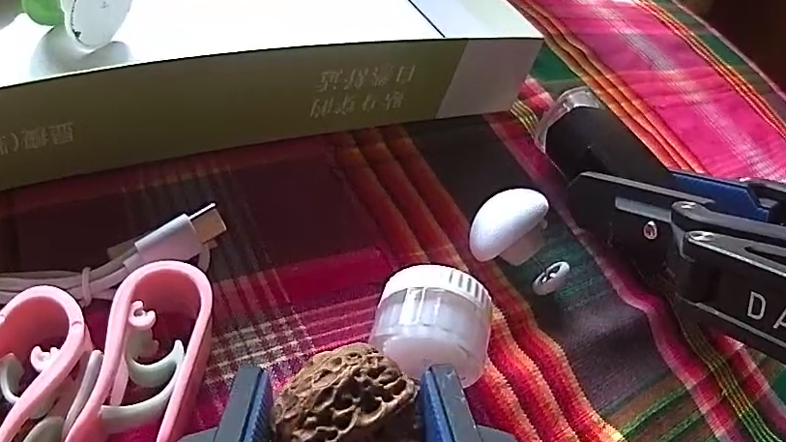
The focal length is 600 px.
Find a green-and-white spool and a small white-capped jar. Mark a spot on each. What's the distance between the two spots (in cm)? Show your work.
Green-and-white spool: pixel (80, 0), depth ≈ 18.0 cm
Small white-capped jar: pixel (433, 319), depth ≈ 12.5 cm
Difference in the image plane ≈ 14.7 cm
Depth difference = 18.0 - 12.5 = 5.5 cm
Distance = √(difference in the image plane² + depth difference²) = √(14.7² + 5.5²) = 15.7 cm
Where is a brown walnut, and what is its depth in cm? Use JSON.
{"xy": [343, 430], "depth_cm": 10.7}
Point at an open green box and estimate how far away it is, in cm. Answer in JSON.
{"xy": [153, 135], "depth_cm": 16.1}
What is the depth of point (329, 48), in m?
0.163
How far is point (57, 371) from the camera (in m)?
0.106
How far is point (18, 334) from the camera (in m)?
0.113
